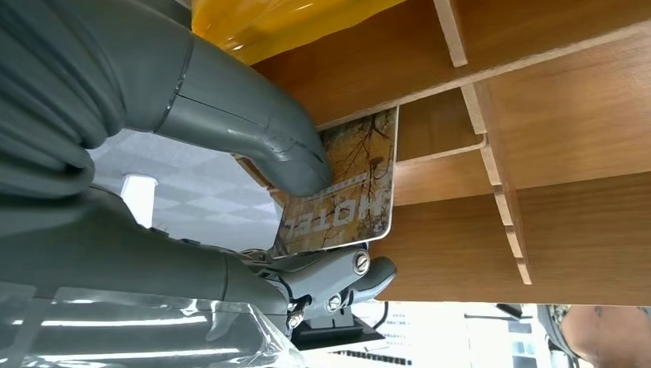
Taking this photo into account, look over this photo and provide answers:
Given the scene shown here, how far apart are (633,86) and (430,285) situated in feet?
0.494

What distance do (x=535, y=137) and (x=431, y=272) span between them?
106 mm

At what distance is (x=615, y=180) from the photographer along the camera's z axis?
0.186m

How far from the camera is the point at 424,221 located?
24.2 centimetres

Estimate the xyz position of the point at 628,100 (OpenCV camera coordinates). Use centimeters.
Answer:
(13.5, -3.7, 14.8)

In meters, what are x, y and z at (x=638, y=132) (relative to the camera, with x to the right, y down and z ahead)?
(0.151, -0.025, 0.160)

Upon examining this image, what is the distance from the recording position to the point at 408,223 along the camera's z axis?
24.8cm

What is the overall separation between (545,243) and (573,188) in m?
0.037

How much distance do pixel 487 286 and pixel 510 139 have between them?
3.58 inches

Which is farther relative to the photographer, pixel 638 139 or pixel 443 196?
pixel 443 196

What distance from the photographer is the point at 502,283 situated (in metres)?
0.200

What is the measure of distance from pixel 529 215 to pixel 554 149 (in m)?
0.045

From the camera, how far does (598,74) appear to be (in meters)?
0.142

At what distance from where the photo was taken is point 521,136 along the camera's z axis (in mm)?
177

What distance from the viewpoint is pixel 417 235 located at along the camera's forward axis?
9.49 inches

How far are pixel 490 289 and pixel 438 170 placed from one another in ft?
0.261

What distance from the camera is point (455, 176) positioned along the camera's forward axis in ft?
0.705

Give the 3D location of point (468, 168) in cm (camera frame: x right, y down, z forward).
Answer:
(8.8, -1.0, 20.6)

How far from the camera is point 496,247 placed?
0.210 m
